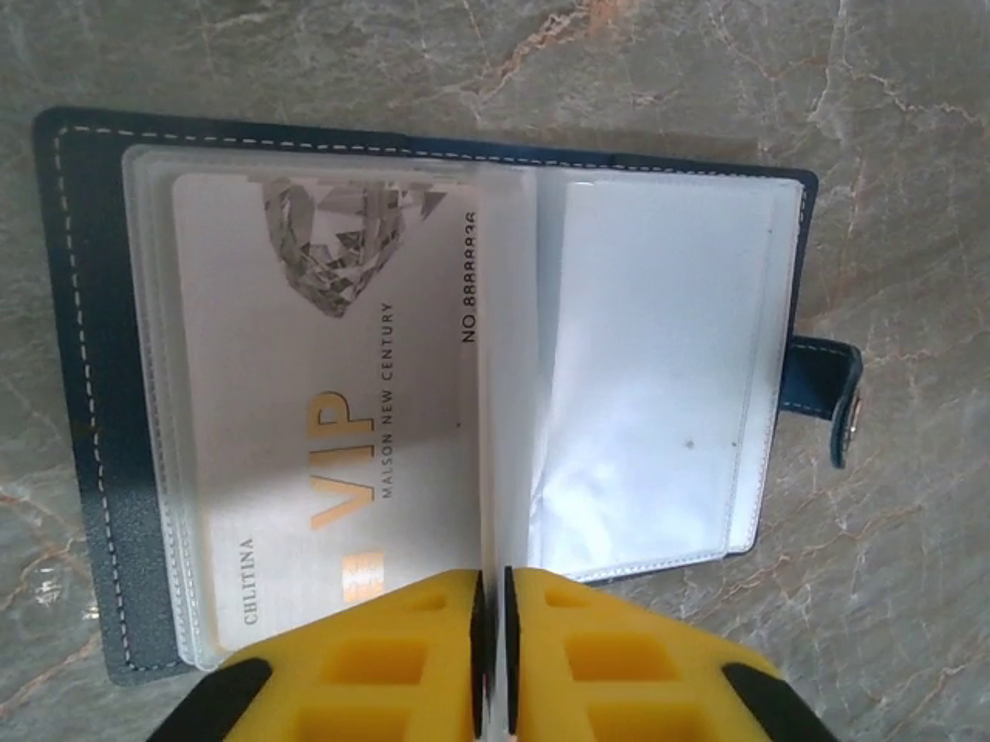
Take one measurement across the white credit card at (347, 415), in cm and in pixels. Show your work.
Physical span ≈ 5.3 cm
Endpoints: (185, 417), (475, 414)
Span in the image = √((475 − 185)² + (417 − 414)²) = 290 px
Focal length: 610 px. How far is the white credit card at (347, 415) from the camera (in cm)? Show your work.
Distance = focal length × physical span ÷ span in the image = 610 × 5.3 ÷ 290 = 11.1 cm
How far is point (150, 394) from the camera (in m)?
0.102
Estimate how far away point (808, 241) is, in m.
0.159
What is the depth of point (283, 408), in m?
0.108
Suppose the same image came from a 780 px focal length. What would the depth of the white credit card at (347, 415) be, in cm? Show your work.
Distance = focal length × physical span ÷ span in the image = 780 × 5.3 ÷ 290 = 14.3 cm
